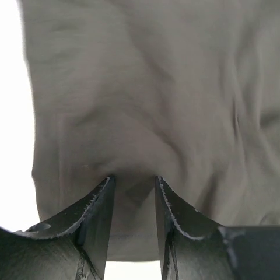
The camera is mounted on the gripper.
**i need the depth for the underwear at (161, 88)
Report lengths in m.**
0.146 m

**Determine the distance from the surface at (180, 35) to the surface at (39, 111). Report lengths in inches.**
3.8 in

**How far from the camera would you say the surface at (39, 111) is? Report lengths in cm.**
13.6 cm

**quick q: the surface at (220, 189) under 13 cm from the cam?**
No

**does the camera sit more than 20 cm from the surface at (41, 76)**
No

